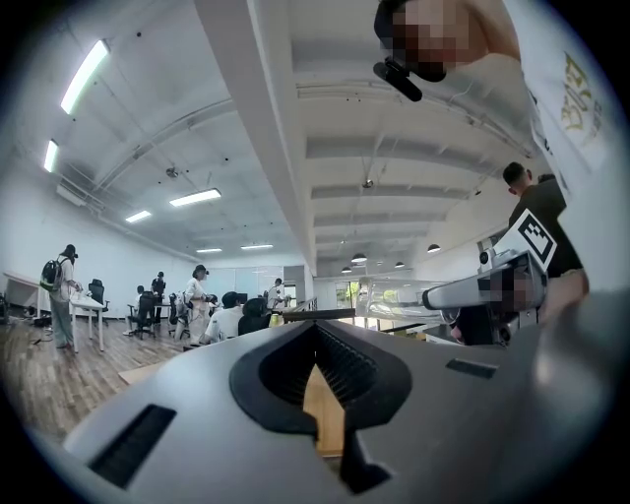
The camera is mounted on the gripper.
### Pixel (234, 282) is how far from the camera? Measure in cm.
516.8

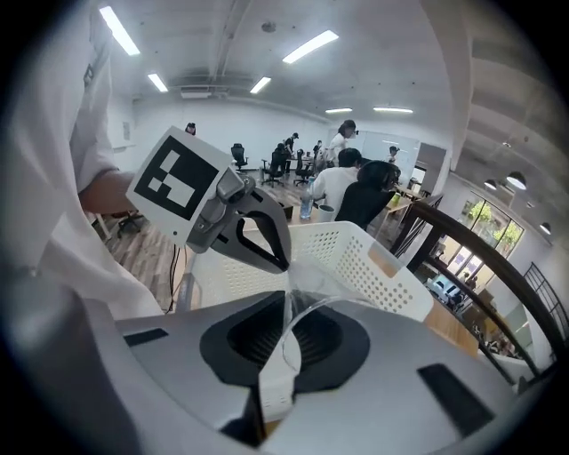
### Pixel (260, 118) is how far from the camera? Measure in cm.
383.4

